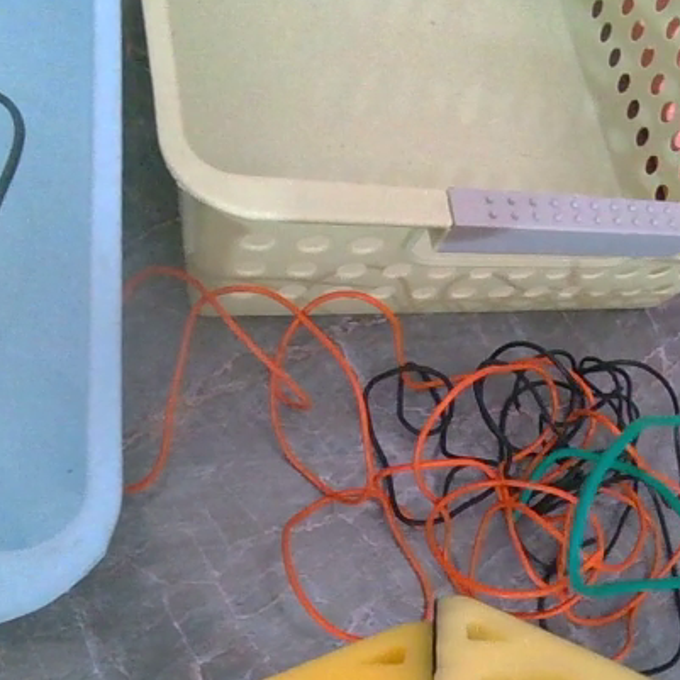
What's the depth to the yellow basket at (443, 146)?
[A] 27.4 centimetres [B] 43.9 centimetres
=> [A] 27.4 centimetres
What lateral and vertical jog brings the TCP onto the line toward the yellow basket?
[A] right 0.3 centimetres / up 4.3 centimetres [B] right 0.3 centimetres / down 4.3 centimetres
=> [A] right 0.3 centimetres / up 4.3 centimetres
